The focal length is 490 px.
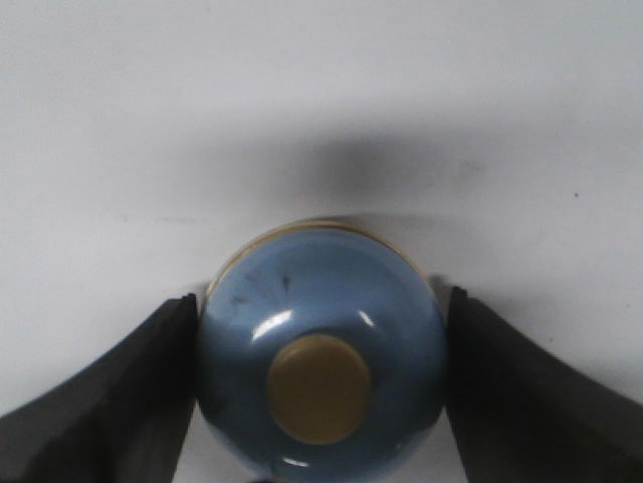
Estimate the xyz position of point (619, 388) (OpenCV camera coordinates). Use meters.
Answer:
(0.083, 0.048, 0.139)

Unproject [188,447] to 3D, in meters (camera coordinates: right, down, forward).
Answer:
(-0.037, 0.063, 0.138)

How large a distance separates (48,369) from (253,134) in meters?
0.09

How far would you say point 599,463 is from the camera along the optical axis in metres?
0.07

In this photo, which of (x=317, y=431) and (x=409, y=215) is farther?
(x=409, y=215)

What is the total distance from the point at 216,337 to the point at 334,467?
0.111ft

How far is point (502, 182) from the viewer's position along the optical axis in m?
0.14

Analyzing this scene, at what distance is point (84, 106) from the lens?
0.14 m

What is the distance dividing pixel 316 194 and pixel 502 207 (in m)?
0.05

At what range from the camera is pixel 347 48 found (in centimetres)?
14.1

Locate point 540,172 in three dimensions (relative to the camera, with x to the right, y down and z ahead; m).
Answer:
(0.061, -0.013, 0.140)

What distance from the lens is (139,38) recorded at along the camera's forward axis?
140mm

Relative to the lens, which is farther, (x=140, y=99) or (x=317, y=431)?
(x=140, y=99)

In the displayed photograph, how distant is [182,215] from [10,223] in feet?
0.16

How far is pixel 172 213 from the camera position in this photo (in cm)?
13.9

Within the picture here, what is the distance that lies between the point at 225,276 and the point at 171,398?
2.6 centimetres

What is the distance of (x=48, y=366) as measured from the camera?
13.8 centimetres

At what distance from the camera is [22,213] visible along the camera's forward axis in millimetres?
139

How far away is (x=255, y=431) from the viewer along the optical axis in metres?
0.10

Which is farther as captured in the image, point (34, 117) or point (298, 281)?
point (34, 117)

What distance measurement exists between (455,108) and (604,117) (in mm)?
42
